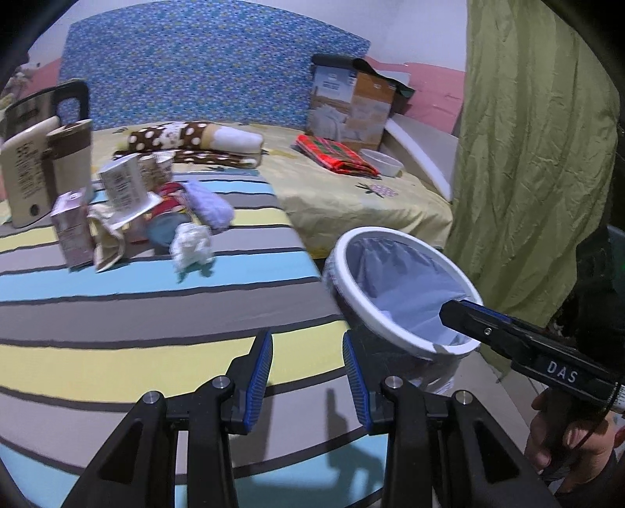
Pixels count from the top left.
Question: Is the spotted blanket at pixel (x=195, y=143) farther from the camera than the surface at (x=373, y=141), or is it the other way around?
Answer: the surface at (x=373, y=141)

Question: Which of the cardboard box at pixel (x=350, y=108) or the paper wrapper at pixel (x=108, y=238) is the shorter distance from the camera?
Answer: the paper wrapper

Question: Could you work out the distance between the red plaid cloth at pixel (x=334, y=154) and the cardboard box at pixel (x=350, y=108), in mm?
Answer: about 358 mm

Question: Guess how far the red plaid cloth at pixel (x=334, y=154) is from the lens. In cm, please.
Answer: about 89.5 cm

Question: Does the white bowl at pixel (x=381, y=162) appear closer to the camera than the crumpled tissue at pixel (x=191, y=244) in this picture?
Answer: no

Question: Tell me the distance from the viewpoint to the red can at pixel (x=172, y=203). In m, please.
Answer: about 0.208 m

